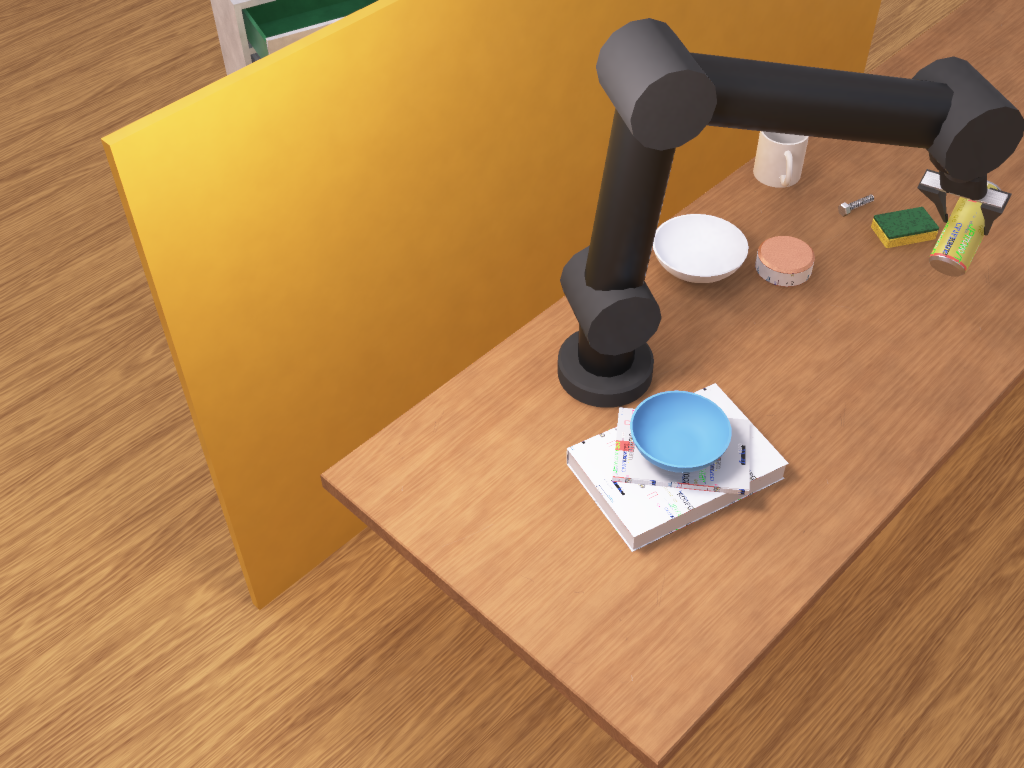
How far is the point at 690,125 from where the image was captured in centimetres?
128.9

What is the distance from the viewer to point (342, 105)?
5.363 feet

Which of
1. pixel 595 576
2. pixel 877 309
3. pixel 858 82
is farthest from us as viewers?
pixel 877 309

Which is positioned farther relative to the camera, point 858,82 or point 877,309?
point 877,309

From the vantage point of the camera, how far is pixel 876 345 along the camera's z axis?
5.477 ft

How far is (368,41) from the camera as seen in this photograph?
160.7 centimetres

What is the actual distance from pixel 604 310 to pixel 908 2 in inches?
103.67

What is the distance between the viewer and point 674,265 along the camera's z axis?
1.784m

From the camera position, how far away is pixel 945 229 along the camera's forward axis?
1.638 meters

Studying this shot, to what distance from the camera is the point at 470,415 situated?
1589 mm

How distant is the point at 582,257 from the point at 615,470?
282mm

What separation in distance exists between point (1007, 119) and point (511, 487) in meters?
0.738

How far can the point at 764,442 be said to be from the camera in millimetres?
1509

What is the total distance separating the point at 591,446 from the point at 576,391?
0.108 m

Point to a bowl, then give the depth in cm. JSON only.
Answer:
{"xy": [680, 431], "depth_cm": 150.5}

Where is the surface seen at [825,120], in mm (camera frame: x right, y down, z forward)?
(356, -299, 1321)

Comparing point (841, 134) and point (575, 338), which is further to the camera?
point (575, 338)

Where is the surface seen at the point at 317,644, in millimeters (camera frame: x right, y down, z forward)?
(-352, 471, 2104)

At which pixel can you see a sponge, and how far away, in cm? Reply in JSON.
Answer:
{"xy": [904, 227], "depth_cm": 180.6}
